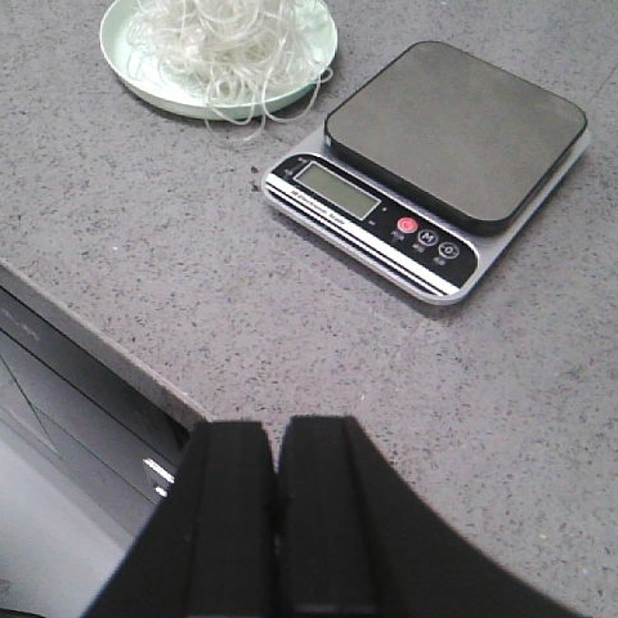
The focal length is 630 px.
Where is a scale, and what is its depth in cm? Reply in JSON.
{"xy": [424, 174], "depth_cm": 39.6}
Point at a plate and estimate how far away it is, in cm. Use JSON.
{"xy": [143, 77], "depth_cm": 47.7}
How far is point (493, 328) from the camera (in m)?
0.374
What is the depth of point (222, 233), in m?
0.407
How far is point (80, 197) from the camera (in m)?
0.419
